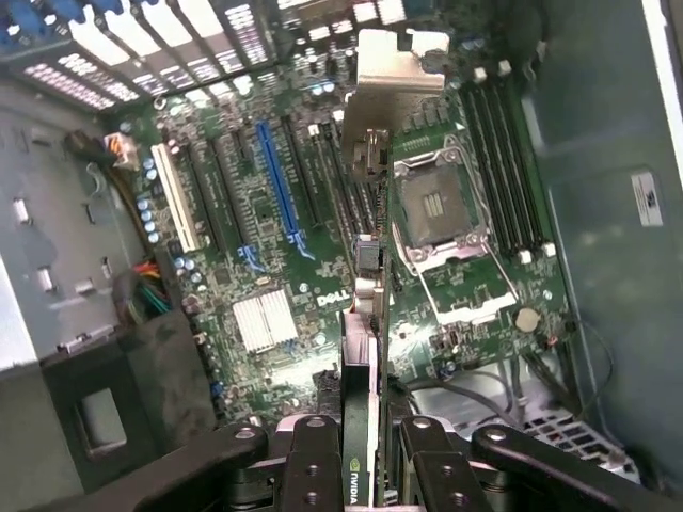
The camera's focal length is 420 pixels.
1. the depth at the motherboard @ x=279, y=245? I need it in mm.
Maybe 344mm.
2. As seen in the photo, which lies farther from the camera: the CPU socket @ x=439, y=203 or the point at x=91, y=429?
That's the CPU socket @ x=439, y=203.
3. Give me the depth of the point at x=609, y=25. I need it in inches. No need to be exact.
9in, roughly.
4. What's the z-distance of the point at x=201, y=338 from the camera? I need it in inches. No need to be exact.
About 14in from the camera.
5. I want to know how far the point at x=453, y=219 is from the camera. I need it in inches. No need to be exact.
14in.
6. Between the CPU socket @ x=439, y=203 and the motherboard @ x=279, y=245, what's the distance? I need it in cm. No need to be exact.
Roughly 13cm.
